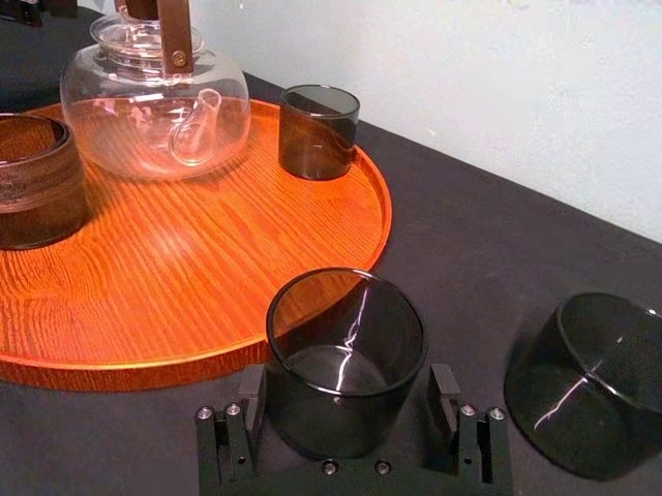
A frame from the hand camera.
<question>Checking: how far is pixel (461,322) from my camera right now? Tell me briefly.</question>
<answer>From the viewpoint of this photo, pixel (461,322) is 25 cm away.</answer>
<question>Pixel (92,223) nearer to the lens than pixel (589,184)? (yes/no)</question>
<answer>yes</answer>
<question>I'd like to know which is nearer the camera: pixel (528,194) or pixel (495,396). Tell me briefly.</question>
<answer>Comparing pixel (528,194) with pixel (495,396), the nearer to the camera is pixel (495,396).</answer>
